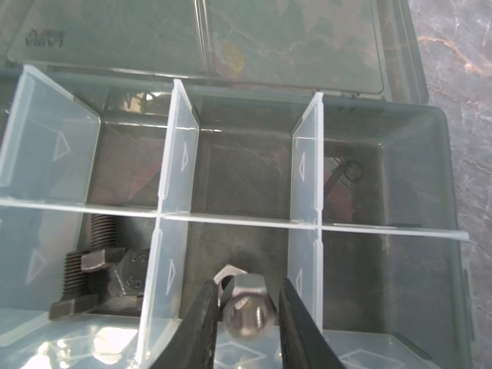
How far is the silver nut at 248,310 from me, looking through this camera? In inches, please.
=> 3.3 inches
